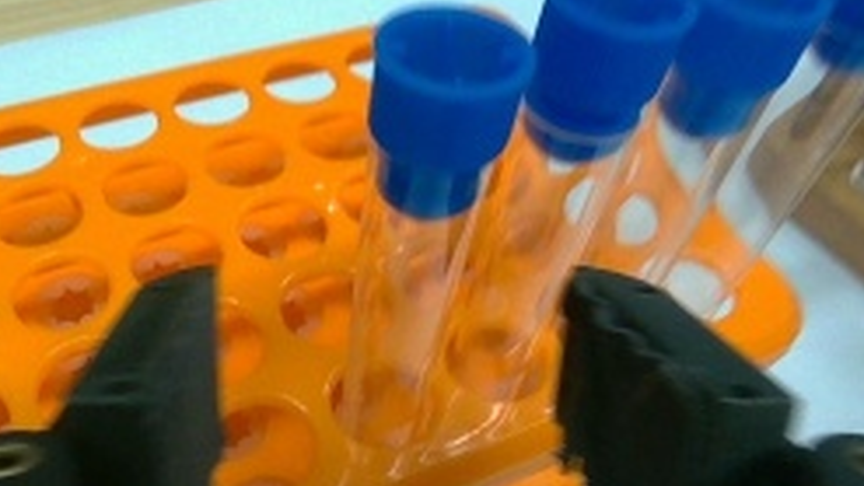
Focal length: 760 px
is the blue cap at [452, 57] thinner than 1 in across
Yes

Estimate the actual length of the blue cap at [452, 57]. Use inches. Answer in a sentence.
Along its longest axis, the blue cap at [452, 57] measures 1 in.

distance camera the blue cap at [452, 57]
Use inches. Answer in a sentence.
Seen from the camera, the blue cap at [452, 57] lies at a depth of 3 in.

